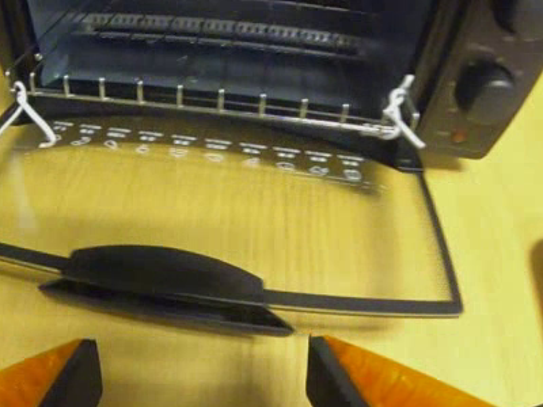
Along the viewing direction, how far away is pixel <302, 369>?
approx. 20.8 centimeters

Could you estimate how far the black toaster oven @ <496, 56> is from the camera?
approx. 22.7 centimeters

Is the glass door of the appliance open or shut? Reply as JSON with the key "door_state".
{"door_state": "open"}

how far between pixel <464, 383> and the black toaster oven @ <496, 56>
approx. 21.0 centimeters

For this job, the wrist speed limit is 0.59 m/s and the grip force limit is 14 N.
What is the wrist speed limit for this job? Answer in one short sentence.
The wrist speed limit is 0.59 m/s.

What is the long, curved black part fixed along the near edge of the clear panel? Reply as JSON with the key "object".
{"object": "door handle"}

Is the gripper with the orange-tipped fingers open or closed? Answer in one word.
Open

